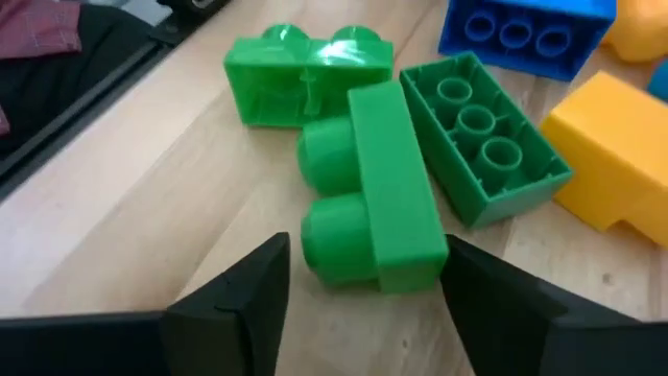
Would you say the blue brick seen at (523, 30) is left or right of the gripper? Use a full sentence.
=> Aligning the TCP with the blue brick seen at (523, 30) requires a shift to the right.
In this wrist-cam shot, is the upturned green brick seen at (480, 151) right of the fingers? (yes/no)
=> yes
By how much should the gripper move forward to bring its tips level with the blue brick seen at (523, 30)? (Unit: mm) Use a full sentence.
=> The approach depth from the fingertips to the blue brick seen at (523, 30) is about 66mm.
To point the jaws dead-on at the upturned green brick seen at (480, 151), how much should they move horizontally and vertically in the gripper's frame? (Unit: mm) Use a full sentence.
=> To center the upturned green brick seen at (480, 151) on the tool axis, the gripper moves 37mm right and 29mm up.
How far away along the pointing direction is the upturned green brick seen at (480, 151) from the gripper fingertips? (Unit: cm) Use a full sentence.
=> Along the tool axis, the upturned green brick seen at (480, 151) sits beyond the tool tip by 1cm.
